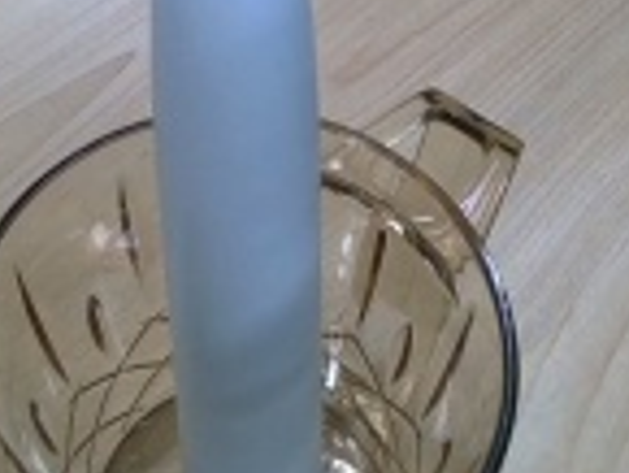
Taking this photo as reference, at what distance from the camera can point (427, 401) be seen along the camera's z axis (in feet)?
0.578

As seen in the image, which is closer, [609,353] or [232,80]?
[232,80]

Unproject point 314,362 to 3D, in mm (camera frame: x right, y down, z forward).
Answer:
(0, 20, 154)

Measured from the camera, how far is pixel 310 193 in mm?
137

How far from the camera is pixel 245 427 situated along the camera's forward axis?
151 mm

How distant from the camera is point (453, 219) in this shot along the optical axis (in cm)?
14.4

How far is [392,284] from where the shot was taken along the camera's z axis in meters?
0.172

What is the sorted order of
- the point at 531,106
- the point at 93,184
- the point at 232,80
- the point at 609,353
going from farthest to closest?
the point at 531,106
the point at 609,353
the point at 93,184
the point at 232,80

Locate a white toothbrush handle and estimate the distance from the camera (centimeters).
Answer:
(236, 175), 12.9 centimeters

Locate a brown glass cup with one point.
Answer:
[97,427]

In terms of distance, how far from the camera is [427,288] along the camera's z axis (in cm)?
16.0

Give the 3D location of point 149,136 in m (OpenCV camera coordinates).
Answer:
(-0.027, -0.016, 0.149)

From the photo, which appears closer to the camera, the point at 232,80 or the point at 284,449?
the point at 232,80

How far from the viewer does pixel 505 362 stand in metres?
0.130

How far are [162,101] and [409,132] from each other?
55 millimetres

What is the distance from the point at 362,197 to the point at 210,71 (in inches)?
1.81

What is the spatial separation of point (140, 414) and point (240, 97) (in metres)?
0.116

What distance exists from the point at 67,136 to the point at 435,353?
14.5 centimetres

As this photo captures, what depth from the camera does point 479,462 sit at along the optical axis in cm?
12.8
